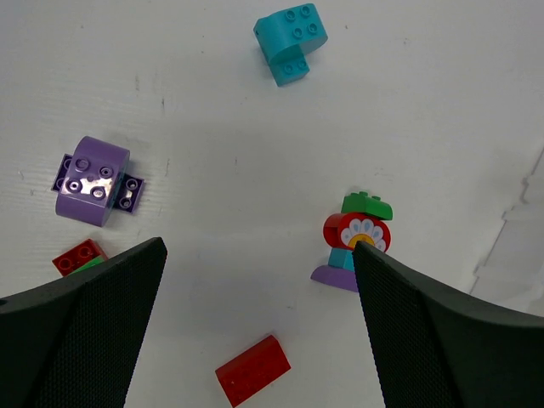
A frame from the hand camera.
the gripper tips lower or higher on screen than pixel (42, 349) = higher
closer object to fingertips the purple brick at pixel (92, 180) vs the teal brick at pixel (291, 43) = purple brick
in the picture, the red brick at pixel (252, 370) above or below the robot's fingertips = below
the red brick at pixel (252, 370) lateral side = left
